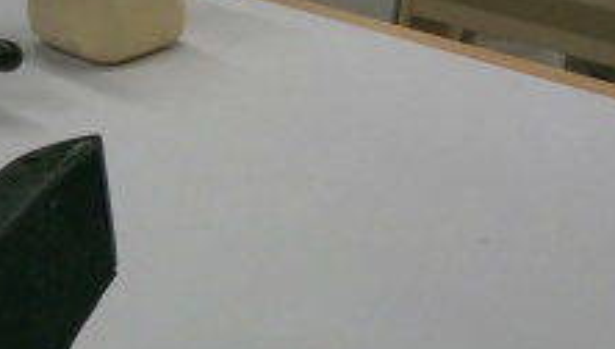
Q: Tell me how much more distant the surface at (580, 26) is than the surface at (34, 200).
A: The gap is 131.1 cm.
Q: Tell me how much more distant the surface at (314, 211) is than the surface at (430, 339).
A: The gap is 5.9 cm.
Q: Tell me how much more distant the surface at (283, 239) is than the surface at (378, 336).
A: The gap is 4.1 cm.
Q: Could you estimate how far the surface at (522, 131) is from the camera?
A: The depth is 35.9 cm.
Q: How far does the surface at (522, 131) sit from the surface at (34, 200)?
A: ~32.8 cm
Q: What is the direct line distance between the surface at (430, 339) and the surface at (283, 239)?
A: roughly 7.3 cm
